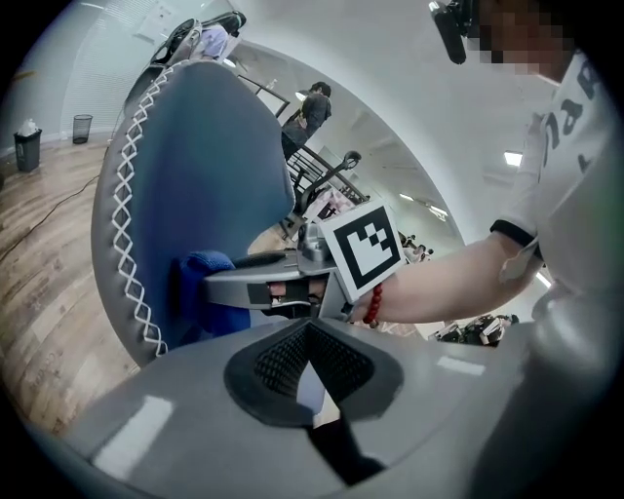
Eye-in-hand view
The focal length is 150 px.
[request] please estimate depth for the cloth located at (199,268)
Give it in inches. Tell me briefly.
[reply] The distance from the camera to the cloth located at (199,268) is 4.3 in.
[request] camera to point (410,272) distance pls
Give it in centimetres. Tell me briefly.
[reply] The z-distance from the camera to point (410,272) is 14.1 cm.
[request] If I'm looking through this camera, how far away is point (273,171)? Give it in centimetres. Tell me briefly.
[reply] In camera coordinates, point (273,171) has a depth of 29.0 cm.
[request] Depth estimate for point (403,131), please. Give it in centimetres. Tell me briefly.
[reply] Point (403,131) has a depth from the camera of 183.0 cm.
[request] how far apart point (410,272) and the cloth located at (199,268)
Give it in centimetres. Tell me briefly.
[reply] The estimated distance from the cloth located at (199,268) to point (410,272) is 20.9 cm.
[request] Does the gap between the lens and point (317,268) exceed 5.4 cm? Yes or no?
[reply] yes
